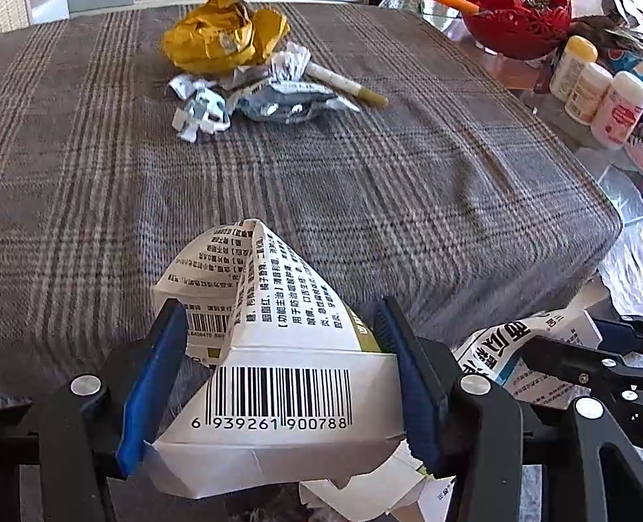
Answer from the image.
Operator: Not the pixel distance, the real one: how far is pixel (6, 465) from pixel (417, 152)? A rough figure will do.
Robot: 37 centimetres
Operator: Any crumpled barcode box in view? Reply YES or NO.
Robot: YES
Operator: Roughly how much farther back than pixel (104, 317) is the plaid tablecloth @ (29, 173)? A rough figure will do. It may not be in the frame, in which case answer "None".
Robot: 5 centimetres
Operator: Using depth, how far is pixel (394, 166) from pixel (505, 211)? A rough figure will do.
Robot: 11 centimetres
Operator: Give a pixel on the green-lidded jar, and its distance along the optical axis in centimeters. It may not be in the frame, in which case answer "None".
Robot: None
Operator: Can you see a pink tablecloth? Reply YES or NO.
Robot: NO
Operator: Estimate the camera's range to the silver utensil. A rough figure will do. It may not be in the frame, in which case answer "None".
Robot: None
Operator: Say the depth of the crumpled yellow bag. A rough figure will do. It may not be in the frame, in which case answer "None".
Robot: 33 centimetres
